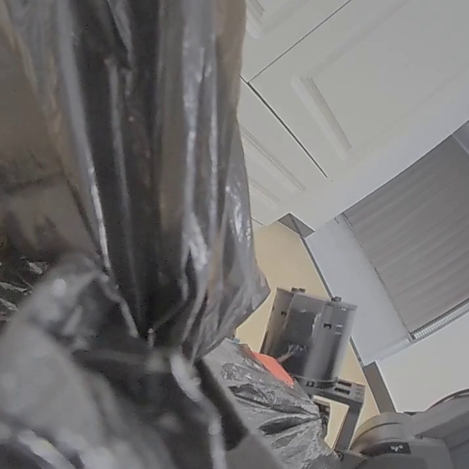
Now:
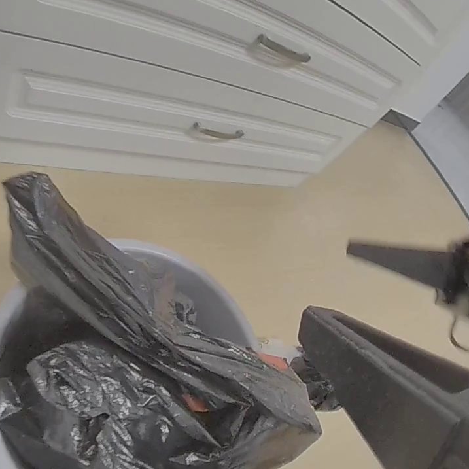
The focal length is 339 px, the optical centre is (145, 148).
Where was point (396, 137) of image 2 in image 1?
[289, 240]
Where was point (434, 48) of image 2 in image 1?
[344, 163]
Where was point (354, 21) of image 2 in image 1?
[273, 119]
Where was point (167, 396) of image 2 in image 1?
moved
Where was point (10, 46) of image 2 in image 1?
out of view
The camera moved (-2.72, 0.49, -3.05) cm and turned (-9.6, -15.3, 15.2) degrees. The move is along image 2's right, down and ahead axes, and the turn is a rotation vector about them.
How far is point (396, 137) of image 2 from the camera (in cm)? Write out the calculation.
Same point in image 1: (289, 240)
Lens distortion: too large to triangulate
Depth by eye ≈ 171.5 cm
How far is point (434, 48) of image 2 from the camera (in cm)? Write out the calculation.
Same point in image 1: (344, 163)
Lens distortion: too large to triangulate
Depth by eye ≈ 54.2 cm
